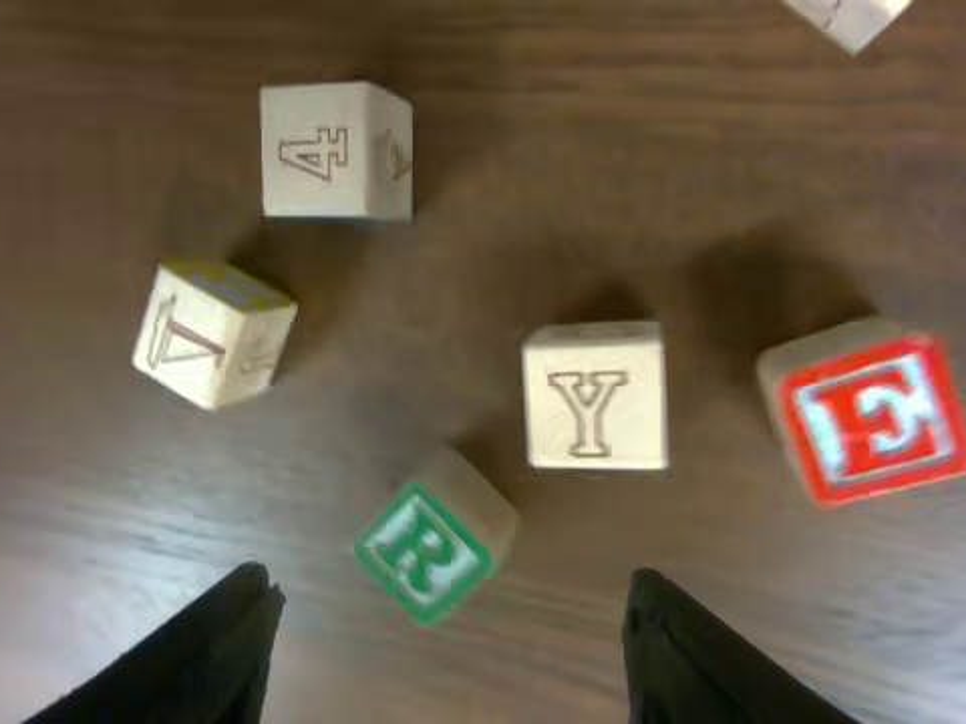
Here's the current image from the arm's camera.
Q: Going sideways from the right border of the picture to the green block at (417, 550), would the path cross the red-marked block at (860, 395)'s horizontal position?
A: Yes
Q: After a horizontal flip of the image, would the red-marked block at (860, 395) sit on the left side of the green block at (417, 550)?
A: Yes
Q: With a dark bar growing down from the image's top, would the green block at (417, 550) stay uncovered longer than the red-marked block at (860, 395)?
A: Yes
